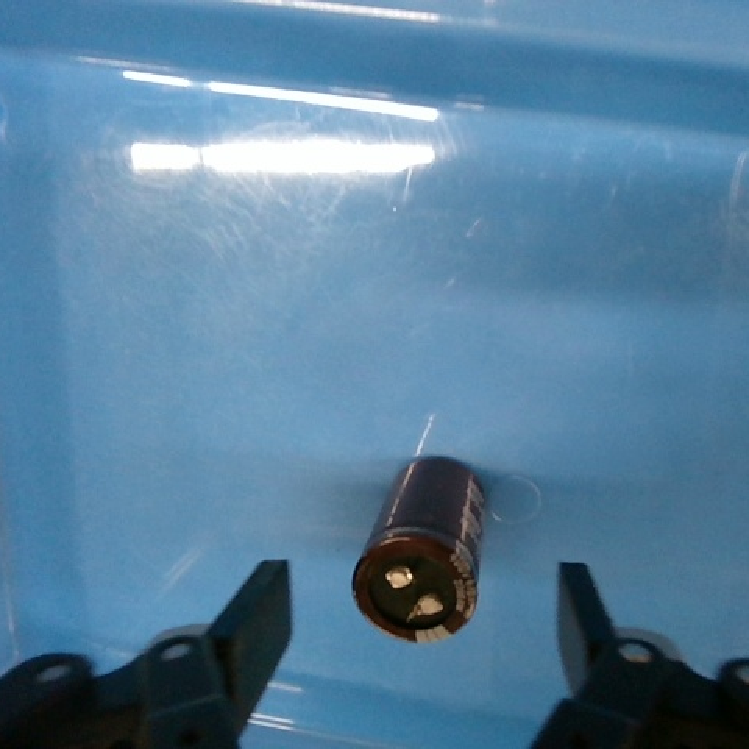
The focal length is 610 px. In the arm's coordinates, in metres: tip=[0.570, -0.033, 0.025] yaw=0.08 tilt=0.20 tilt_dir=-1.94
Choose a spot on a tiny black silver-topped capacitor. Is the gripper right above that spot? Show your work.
Tiny black silver-topped capacitor: at (415, 576)
Where the gripper would land: (422, 609)
Offset right in the picture: about 0.002 m
Offset up in the picture: about 0.020 m
Picture right, in the arm's axes = (cos(yaw), sin(yaw)) = (cos(0.08), sin(0.08)) = (0.997, 0.080)
Picture up, in the arm's axes = (-sin(yaw), cos(yaw)) = (-0.080, 0.997)
Move = offset right * picture right + offset up * picture up = 0.002 * (0.997, 0.080) + 0.020 * (-0.080, 0.997) = (0.000, 0.020) m
Goal = tip + move = (0.570, -0.033) + (0.000, 0.020) = (0.570, -0.013) m
Length of the move = sqrt(0.000^2 + 0.020^2) = 0.02000 m
Lined up (within 0.02 m)? 0.02000 >= 0.02, so no
